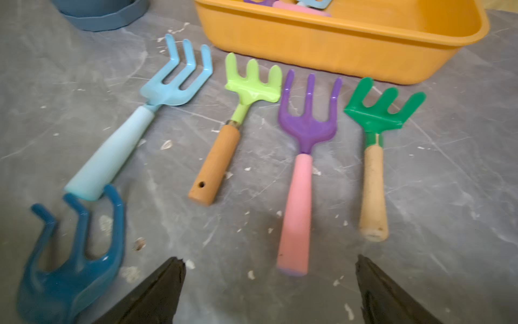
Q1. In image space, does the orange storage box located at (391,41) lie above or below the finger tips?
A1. above

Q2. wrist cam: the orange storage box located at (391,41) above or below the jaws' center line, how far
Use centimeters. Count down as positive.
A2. -11.1

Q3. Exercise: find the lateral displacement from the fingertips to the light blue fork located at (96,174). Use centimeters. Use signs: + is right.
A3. -16.1

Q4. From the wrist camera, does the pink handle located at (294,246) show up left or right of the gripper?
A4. right

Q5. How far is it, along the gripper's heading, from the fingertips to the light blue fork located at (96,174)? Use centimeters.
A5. 8.7

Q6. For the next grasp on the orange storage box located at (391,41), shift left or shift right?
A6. right

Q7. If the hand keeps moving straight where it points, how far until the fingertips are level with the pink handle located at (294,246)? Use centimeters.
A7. 4.5

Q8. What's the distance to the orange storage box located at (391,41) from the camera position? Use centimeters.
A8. 20.5

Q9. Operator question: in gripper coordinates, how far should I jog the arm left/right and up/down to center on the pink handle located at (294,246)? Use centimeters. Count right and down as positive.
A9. [2.6, 3.8]

